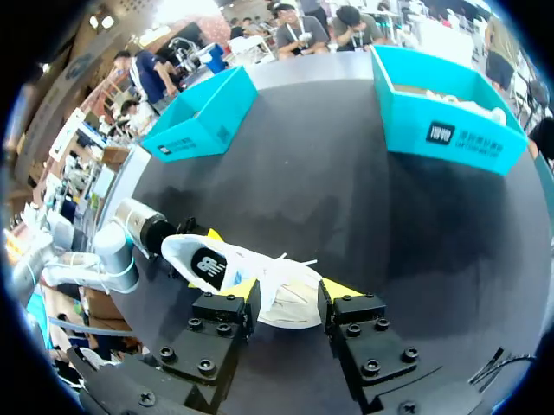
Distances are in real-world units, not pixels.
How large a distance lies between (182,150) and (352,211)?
20.79 inches

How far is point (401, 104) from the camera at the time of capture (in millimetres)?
211

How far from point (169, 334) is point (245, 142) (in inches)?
21.69

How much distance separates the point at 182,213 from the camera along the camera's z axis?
43.5cm

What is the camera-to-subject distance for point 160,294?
35.6 cm

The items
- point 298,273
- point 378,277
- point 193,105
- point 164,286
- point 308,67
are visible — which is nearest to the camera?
point 298,273

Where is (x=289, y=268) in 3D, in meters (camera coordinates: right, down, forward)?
(0.000, 0.073, 0.230)

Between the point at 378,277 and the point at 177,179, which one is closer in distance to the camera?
the point at 378,277

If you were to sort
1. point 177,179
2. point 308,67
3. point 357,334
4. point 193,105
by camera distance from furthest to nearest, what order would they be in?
point 193,105, point 308,67, point 177,179, point 357,334

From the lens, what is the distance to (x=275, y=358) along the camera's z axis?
237 millimetres

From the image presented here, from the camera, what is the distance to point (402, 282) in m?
0.230

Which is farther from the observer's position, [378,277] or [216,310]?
[378,277]

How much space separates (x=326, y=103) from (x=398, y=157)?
0.843 feet

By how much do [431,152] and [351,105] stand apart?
243 mm

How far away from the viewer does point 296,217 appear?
0.329 meters

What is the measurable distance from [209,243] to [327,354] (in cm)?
26.2

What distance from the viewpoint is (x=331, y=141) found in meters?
0.373

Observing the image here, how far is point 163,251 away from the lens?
0.244 meters

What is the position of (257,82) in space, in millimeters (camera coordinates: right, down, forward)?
(-139, -565, 634)

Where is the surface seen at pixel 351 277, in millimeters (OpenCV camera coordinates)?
(96, 102, 261)

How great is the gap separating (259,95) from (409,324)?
2.506 ft

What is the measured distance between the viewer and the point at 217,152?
472 mm

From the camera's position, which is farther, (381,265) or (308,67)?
(308,67)
